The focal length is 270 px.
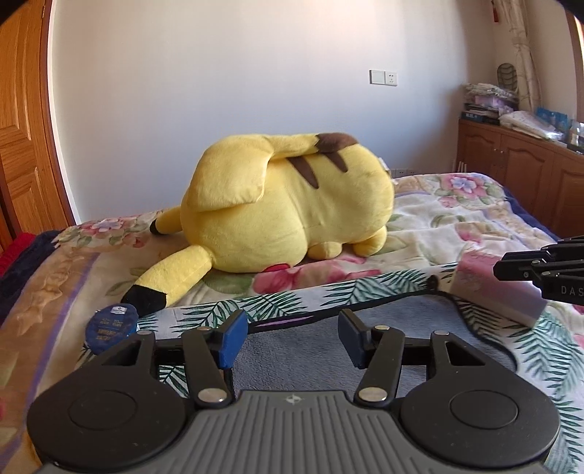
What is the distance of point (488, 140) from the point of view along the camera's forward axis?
1.191 meters

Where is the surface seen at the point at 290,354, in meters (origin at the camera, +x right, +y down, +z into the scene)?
(-0.004, 0.108, 0.272)

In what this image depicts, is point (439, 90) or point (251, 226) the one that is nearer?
point (251, 226)

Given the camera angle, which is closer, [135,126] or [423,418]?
[423,418]

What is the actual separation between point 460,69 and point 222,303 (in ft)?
6.277

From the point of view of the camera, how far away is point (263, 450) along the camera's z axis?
4.2cm

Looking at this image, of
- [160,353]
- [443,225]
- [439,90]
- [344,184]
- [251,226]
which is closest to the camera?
[160,353]

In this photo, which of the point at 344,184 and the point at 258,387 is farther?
the point at 344,184

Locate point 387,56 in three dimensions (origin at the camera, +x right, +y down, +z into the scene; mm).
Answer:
(520, -1102, 1165)

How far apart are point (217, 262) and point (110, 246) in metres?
0.322

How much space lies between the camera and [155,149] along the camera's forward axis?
48.79 inches

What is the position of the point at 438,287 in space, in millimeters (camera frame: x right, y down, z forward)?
(212, 52, 361)

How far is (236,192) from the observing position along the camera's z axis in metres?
0.372

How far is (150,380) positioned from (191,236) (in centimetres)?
37.8

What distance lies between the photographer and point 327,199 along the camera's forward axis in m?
0.442

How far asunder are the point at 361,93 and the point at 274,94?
47.6cm

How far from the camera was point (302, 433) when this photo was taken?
48mm

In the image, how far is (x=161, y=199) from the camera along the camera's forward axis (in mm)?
1386

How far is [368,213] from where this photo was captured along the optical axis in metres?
0.453

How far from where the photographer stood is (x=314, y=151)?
44.3 centimetres

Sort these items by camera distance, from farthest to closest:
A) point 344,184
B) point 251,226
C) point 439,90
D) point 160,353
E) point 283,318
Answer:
point 439,90 → point 344,184 → point 251,226 → point 283,318 → point 160,353

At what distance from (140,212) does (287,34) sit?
127.9 centimetres

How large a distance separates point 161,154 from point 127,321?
1301 mm
